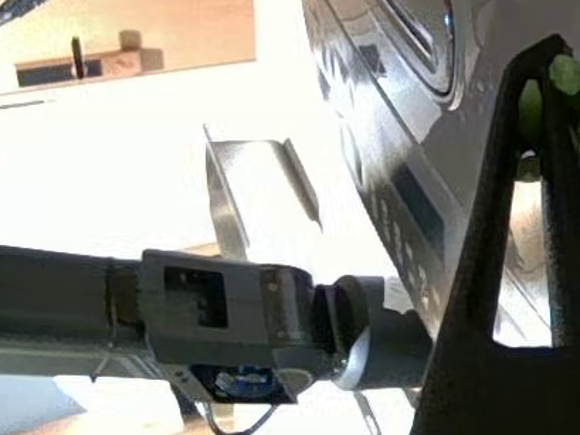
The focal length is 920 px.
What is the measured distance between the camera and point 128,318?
60.9cm

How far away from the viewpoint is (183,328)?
0.61m

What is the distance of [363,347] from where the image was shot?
629mm

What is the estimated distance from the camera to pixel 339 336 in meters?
0.64

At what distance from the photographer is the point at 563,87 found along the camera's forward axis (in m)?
0.13

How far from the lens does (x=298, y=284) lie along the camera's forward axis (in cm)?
63.7

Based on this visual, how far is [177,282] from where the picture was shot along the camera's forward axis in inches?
24.48

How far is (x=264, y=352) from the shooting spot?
24.32 inches
